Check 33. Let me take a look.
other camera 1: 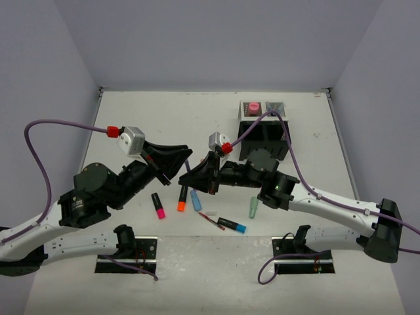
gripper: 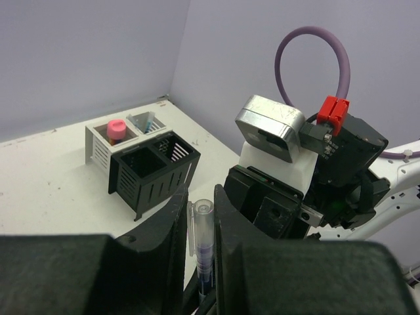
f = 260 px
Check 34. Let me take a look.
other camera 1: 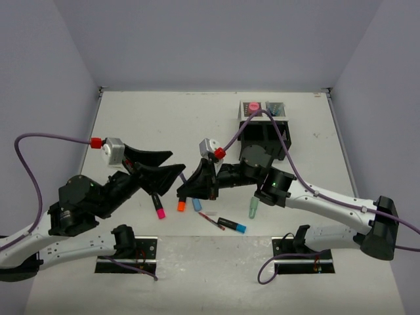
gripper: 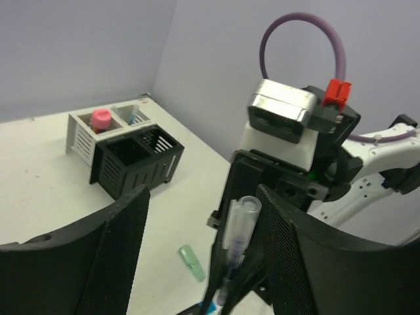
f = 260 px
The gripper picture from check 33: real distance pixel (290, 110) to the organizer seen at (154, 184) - 44.5 centimetres
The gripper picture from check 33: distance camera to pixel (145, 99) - 101.9 centimetres
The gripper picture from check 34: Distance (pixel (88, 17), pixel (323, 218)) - 79.1 centimetres
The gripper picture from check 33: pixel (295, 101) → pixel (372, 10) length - 28.2 centimetres
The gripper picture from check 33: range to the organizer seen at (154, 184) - 56.0 centimetres
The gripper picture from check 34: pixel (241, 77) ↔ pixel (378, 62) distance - 39.7 centimetres
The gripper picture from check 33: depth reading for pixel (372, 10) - 59.1 centimetres
